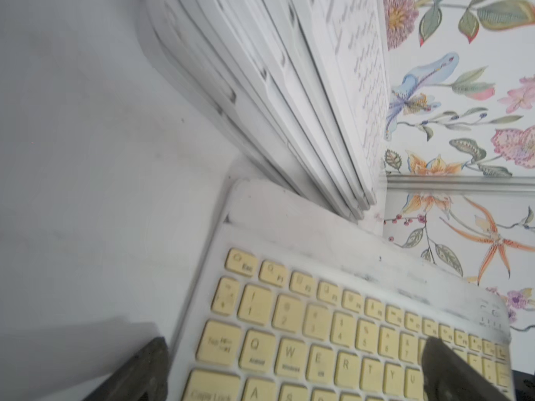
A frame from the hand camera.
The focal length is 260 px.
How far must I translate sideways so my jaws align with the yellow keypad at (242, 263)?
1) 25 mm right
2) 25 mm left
2
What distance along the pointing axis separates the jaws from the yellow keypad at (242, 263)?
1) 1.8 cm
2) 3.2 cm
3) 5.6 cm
2
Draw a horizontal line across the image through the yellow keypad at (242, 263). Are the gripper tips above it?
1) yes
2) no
2
